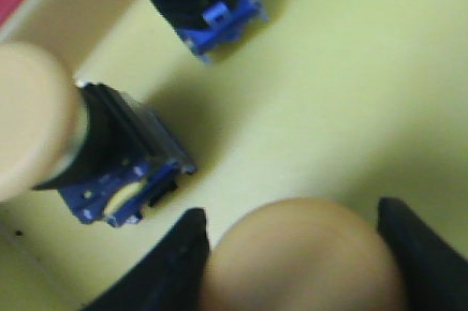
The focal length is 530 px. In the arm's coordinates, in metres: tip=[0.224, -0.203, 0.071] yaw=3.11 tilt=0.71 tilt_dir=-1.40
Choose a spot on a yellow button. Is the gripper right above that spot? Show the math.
Yellow button: pixel (307, 278)
Spot straight below the gripper: (301, 245)
Offset right in the picture ≈ 0.005 m
Offset up in the picture ≈ -0.008 m
Picture right, in the arm's axes = (cos(yaw), sin(yaw)) = (cos(3.11), sin(3.11)) = (-1.000, 0.032)
Picture up, in the arm's axes = (-sin(yaw), cos(yaw)) = (-0.032, -1.000)
Move = offset right · picture right + offset up · picture up = 0.005 · (-1.000, 0.032) + (-0.008) · (-0.032, -1.000) = (-0.005, 0.008) m
Target = tip + move = (0.224, -0.203) + (-0.005, 0.008) = (0.219, -0.195) m
Distance to move = √((-0.005)² + 0.008²) = 0.009 m
Lined up (within 0.02 m)? 0.009 < 0.02, so yes
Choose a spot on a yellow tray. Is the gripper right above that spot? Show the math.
Yellow tray: pixel (441, 36)
Spot straight below the gripper: (301, 245)
Offset right in the picture ≈ 0.042 m
Offset up in the picture ≈ 0.072 m
Picture right, in the arm's axes = (cos(yaw), sin(yaw)) = (cos(3.11), sin(3.11)) = (-1.000, 0.032)
Picture up, in the arm's axes = (-sin(yaw), cos(yaw)) = (-0.032, -1.000)
Move = offset right · picture right + offset up · picture up = 0.042 · (-1.000, 0.032) + 0.072 · (-0.032, -1.000) = (-0.044, -0.071) m
Target = tip + move = (0.224, -0.203) + (-0.044, -0.071) = (0.180, -0.274) m
Distance to move = √((-0.044)² + (-0.071)²) = 0.084 m
Lined up (within 0.02 m)? 0.084 ≥ 0.02, so no
